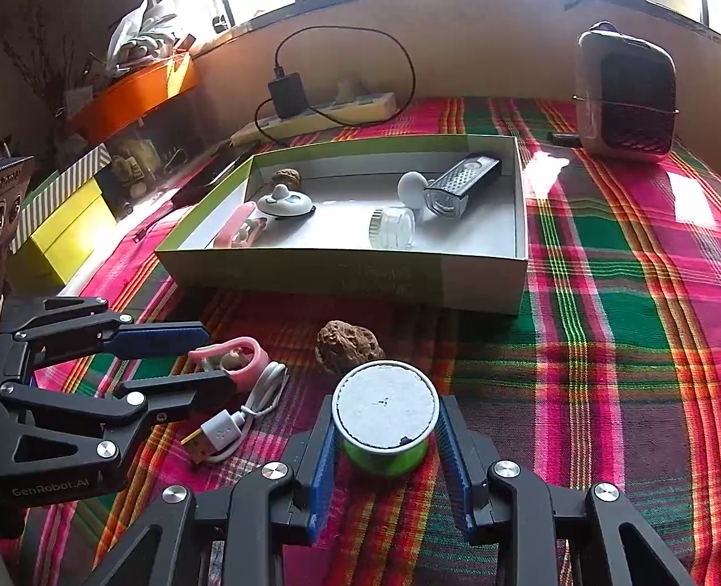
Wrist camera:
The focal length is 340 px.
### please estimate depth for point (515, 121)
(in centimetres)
Roughly 34.7 centimetres from the viewpoint.

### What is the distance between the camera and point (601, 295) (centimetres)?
Roughly 14.5 centimetres.

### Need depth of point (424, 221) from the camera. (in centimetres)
That's 21.7 centimetres.

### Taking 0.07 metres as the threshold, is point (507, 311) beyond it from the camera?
Yes

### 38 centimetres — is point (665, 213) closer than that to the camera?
Yes

